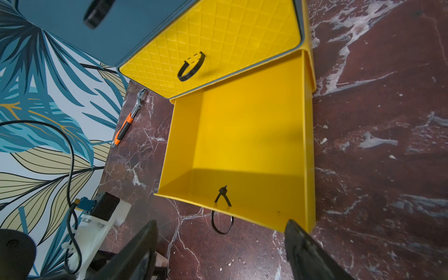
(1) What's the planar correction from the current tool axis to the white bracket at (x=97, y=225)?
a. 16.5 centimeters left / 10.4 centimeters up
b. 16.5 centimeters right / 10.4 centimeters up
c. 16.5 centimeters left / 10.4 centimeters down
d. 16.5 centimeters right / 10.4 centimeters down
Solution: c
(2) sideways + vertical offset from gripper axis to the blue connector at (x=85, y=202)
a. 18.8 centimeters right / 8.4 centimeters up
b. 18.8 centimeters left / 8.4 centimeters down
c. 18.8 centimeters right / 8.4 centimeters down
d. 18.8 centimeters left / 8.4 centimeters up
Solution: b
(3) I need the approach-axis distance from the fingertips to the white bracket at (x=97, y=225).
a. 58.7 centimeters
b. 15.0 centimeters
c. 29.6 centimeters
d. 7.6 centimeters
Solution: d
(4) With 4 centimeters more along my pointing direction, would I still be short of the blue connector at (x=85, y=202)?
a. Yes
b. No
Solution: a
